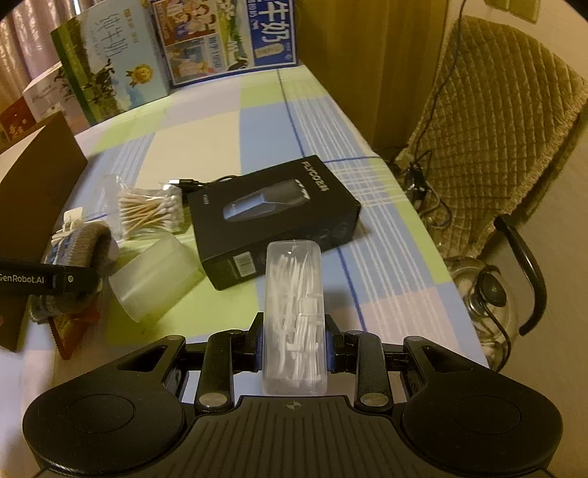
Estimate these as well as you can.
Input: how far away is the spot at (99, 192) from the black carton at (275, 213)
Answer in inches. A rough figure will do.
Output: About 11 inches
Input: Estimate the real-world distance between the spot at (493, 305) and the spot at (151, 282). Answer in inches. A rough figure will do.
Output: About 17 inches
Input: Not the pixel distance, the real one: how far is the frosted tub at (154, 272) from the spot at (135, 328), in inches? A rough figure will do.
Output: About 2 inches
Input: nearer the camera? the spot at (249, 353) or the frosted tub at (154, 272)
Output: The spot at (249, 353)
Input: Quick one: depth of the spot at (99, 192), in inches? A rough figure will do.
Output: About 12 inches
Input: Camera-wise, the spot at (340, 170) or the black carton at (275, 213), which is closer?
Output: The black carton at (275, 213)
